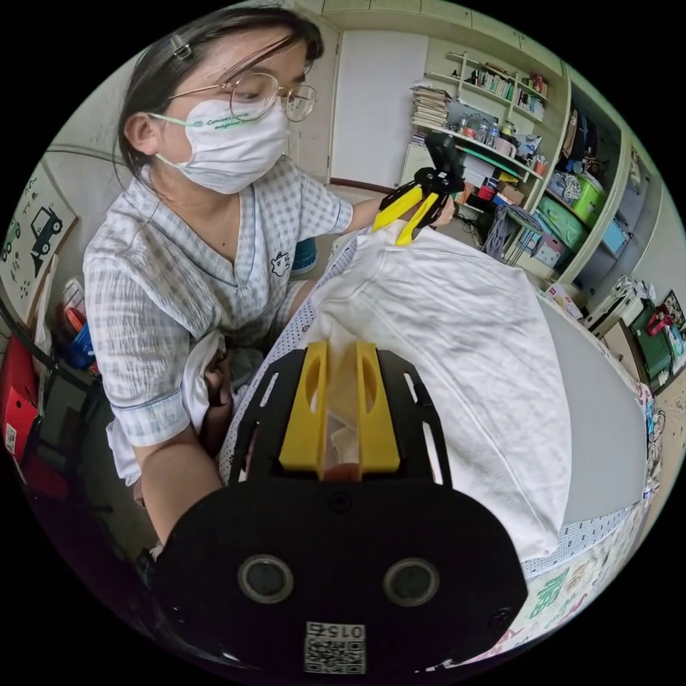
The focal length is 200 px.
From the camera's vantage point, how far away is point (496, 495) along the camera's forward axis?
16.2 cm

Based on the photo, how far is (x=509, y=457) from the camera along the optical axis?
18.6 centimetres

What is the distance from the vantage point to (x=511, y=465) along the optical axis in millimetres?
180

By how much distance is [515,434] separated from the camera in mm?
202

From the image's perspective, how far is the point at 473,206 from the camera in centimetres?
176.0
